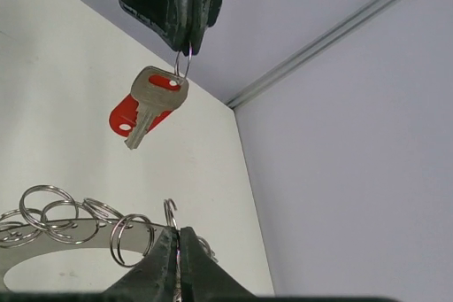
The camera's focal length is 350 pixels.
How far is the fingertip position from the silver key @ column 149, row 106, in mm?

61

